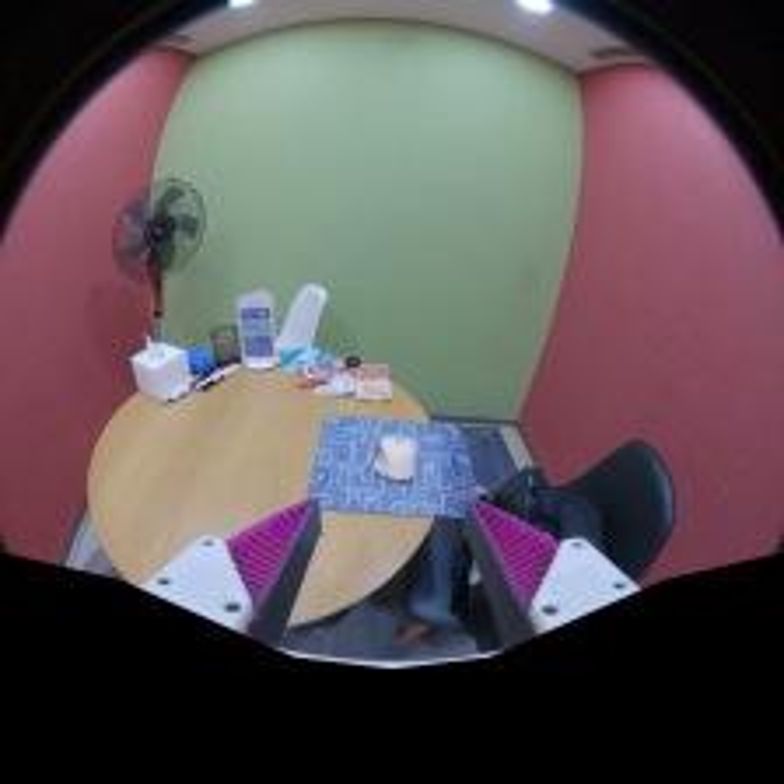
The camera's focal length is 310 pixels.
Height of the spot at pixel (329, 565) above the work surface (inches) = 0
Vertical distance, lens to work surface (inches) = 16
